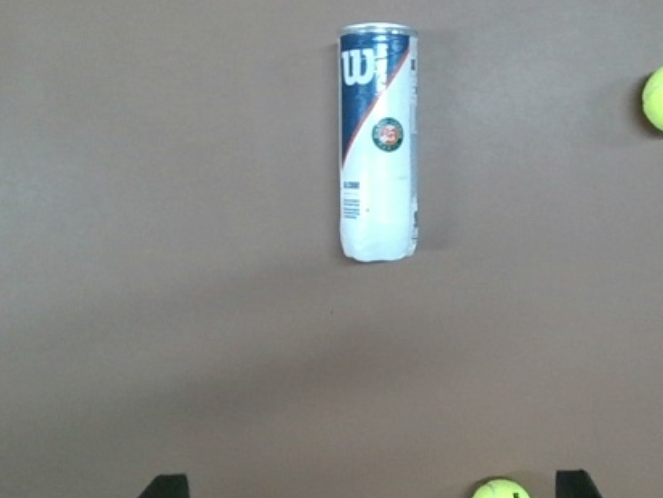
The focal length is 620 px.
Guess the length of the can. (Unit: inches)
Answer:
8.3 in.
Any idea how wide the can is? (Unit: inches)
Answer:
2.7 in.
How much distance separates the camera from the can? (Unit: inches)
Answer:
21.4 in.
